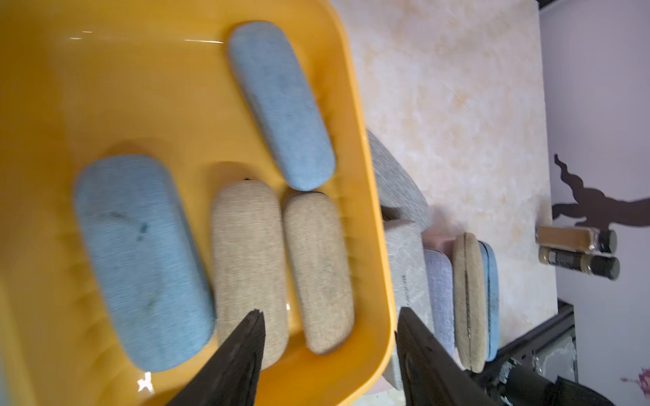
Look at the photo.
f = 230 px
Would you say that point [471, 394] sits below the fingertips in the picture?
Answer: Yes.
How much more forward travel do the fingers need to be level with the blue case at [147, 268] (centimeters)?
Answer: Approx. 6.2 cm.
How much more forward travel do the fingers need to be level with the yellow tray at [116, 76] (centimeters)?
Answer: Approx. 14.8 cm.
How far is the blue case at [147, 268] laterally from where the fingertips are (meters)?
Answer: Probably 0.129 m left.
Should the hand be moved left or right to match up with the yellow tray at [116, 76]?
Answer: Left, that's it.
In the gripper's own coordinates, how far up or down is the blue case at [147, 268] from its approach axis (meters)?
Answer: It's 0.030 m down in the gripper's frame.
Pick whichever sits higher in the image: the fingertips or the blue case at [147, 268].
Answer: The blue case at [147, 268] is higher in the image.
